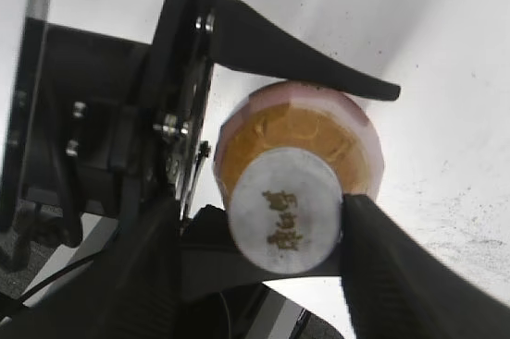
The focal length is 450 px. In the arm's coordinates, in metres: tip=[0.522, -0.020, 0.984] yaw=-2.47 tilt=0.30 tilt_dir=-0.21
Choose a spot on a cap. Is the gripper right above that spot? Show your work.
Cap: pixel (284, 212)
Going straight down, the gripper lands at: (261, 230)
Error right in the image ≈ 0.008 m
Error up in the image ≈ 0.008 m
Image right, in the arm's axes = (cos(yaw), sin(yaw)) = (cos(-2.47), sin(-2.47)) = (-0.783, -0.622)
Image up, in the arm's axes = (-sin(yaw), cos(yaw)) = (0.622, -0.783)
Move = error right × image right + error up × image up = 0.008 × (-0.783, -0.622) + 0.008 × (0.622, -0.783) = (-0.001, -0.011) m
Goal = tip + move = (0.522, -0.020) + (-0.001, -0.011) = (0.521, -0.031) m
Distance to move = √((-0.001)² + (-0.011)²) = 0.011 m
Lined up (within 0.02 m)? 0.011 < 0.02, so yes
